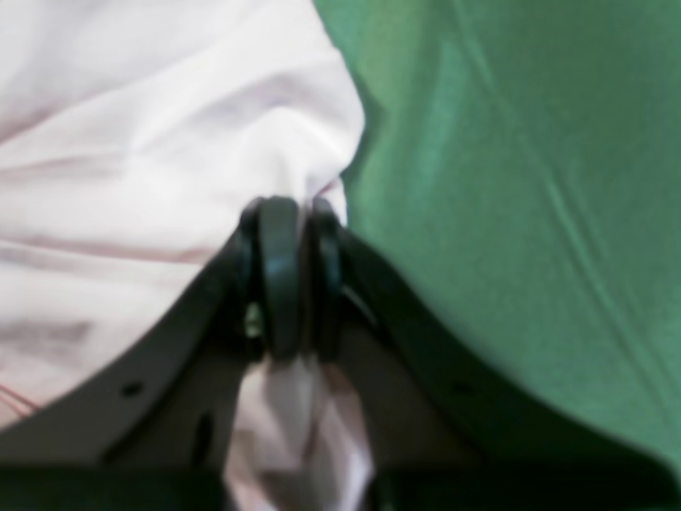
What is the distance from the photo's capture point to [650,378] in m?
0.111

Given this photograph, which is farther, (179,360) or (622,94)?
(622,94)

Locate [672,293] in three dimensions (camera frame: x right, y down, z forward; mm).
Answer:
(88, 10, 113)

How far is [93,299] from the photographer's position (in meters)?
0.117

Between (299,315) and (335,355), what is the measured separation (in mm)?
14

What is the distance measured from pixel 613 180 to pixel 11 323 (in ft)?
0.624

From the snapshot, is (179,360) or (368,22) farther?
(368,22)

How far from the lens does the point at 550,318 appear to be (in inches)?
4.54

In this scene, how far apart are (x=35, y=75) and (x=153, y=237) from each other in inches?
2.85

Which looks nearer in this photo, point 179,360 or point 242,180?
point 179,360

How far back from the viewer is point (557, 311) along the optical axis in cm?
11.5

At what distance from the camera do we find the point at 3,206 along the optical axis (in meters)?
0.119

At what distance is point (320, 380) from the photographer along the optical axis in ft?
0.348

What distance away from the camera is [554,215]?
0.118 meters

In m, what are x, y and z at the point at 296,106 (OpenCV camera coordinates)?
(-0.014, -0.045, 0.117)

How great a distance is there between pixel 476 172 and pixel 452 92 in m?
0.027

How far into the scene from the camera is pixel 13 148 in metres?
0.123

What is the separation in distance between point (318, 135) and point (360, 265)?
0.048 meters

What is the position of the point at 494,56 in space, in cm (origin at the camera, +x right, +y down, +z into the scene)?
(4.7, -6.2, 12.6)

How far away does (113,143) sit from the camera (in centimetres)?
12.0

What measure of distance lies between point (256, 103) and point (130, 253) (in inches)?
2.41
